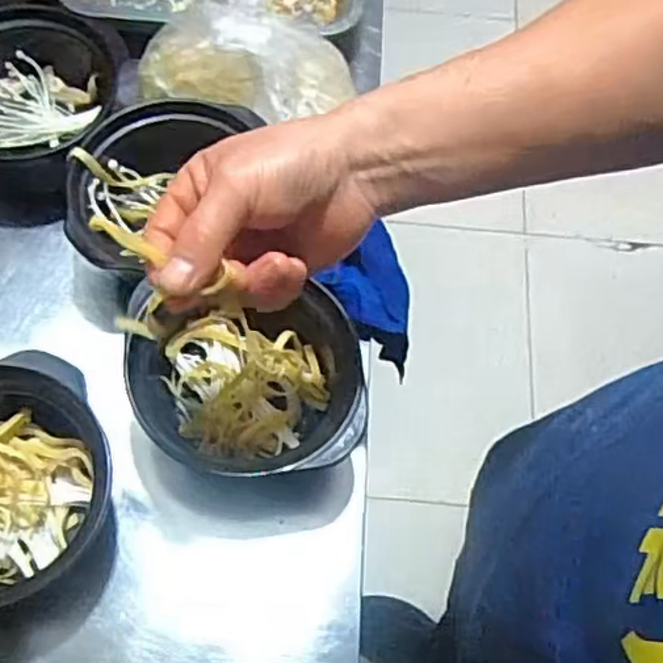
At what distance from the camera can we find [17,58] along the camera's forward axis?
2.292 feet

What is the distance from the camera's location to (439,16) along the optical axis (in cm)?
185.9

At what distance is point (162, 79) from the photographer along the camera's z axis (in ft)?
2.15

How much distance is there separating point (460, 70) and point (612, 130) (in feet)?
0.28

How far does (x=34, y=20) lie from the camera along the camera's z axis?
68.0 cm

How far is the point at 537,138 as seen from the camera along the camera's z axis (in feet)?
1.36

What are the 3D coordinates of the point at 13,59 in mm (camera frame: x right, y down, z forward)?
(-295, -246, 697)

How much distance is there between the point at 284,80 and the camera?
25.69 inches

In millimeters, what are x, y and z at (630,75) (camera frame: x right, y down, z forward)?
(144, -123, 396)

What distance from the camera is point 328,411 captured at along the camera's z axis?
0.60 m

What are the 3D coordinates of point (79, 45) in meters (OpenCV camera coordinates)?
(-0.236, -0.260, 0.705)

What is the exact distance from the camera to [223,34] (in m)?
0.62

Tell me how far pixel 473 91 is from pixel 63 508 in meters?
0.40

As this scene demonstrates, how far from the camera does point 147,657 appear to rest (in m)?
0.53

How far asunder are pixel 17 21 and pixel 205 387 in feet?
1.23
